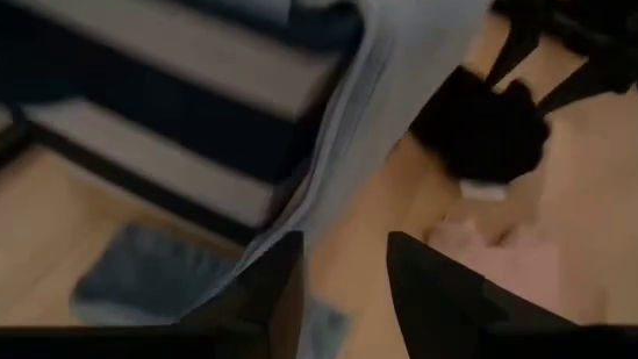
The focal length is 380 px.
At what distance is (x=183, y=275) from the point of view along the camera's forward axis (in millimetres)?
311

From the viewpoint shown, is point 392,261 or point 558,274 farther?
point 558,274

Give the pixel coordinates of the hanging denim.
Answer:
[392, 77]

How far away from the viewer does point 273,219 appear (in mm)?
233

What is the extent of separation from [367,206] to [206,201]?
0.185 m

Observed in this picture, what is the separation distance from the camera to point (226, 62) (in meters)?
0.123

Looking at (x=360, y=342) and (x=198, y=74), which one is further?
(x=360, y=342)

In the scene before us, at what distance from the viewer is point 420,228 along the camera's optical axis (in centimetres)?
37.9

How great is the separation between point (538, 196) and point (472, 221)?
0.102m

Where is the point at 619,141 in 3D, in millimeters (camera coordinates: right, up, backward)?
(408, 52, -512)

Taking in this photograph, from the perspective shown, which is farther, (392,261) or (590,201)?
(590,201)

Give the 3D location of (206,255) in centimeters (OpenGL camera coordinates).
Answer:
(-9.8, -6.6, -32.4)

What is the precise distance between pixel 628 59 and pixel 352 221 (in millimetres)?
254

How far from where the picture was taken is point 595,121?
524 millimetres

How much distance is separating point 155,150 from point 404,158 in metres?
0.286

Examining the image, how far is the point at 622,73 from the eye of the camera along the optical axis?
294 mm

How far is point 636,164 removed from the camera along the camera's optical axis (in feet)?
1.620

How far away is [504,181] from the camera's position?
418 millimetres
